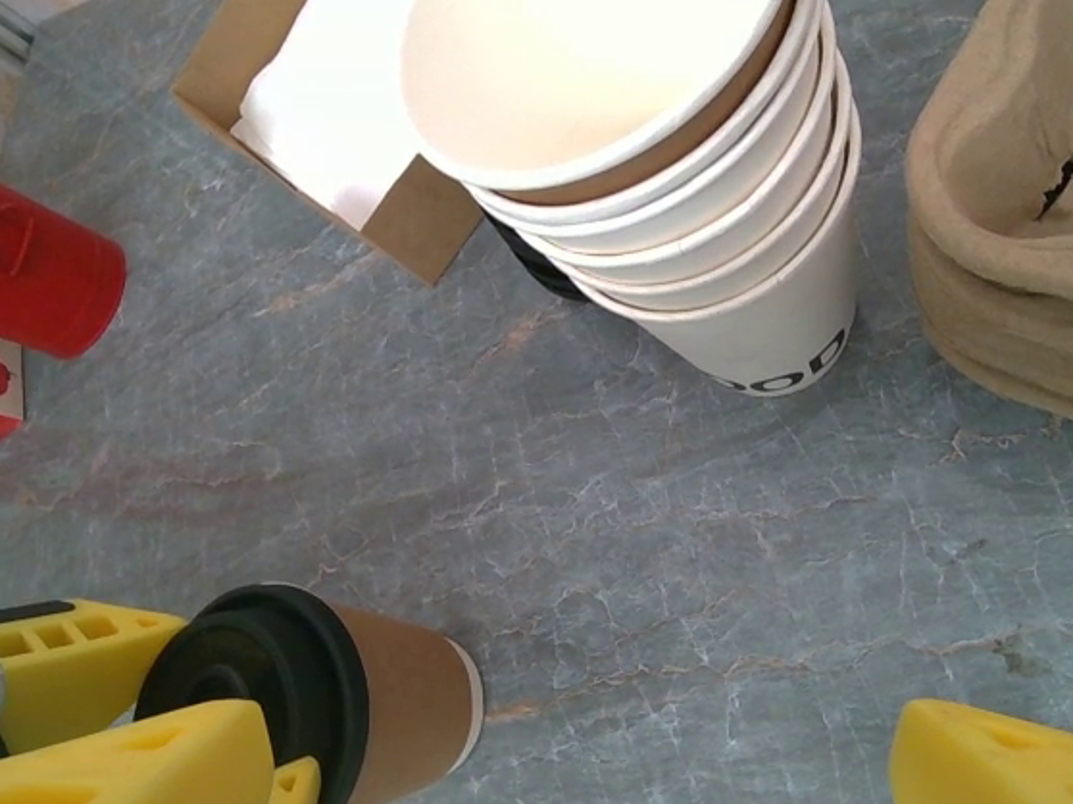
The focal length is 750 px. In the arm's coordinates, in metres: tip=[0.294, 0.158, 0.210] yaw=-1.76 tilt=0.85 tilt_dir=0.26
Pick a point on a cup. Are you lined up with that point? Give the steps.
Cup: pixel (366, 693)
Going straight down, the gripper lands at: (829, 698)
Offset right in the image ≈ -0.126 m
Offset up in the image ≈ 0.001 m
Image right, in the arm's axes = (cos(yaw), sin(yaw)) = (cos(-1.76), sin(-1.76)) = (-0.188, -0.982)
Image up, in the arm's axes = (-sin(yaw), cos(yaw)) = (0.982, -0.188)
Move = offset right * image right + offset up * image up = -0.126 * (-0.188, -0.982) + 0.001 * (0.982, -0.188) = (0.025, 0.124) m
Target = tip + move = (0.294, 0.158) + (0.025, 0.124) = (0.319, 0.282) m
Distance to move = sqrt(0.025^2 + 0.124^2) = 0.126 m
Lined up (within 0.02 m)? 0.126 >= 0.02, so no
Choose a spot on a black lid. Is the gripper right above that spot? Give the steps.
Black lid: pixel (268, 645)
Going straight down, the gripper lands at: (829, 698)
Offset right in the image ≈ -0.148 m
Offset up in the image ≈ 0.016 m
Image right, in the arm's axes = (cos(yaw), sin(yaw)) = (cos(-1.76), sin(-1.76)) = (-0.188, -0.982)
Image up, in the arm's axes = (-sin(yaw), cos(yaw)) = (0.982, -0.188)
Move = offset right * image right + offset up * image up = -0.148 * (-0.188, -0.982) + 0.016 * (0.982, -0.188) = (0.044, 0.142) m
Target = tip + move = (0.294, 0.158) + (0.044, 0.142) = (0.338, 0.300) m
Distance to move = sqrt(0.044^2 + 0.142^2) = 0.149 m
Lined up (within 0.02 m)? 0.149 >= 0.02, so no
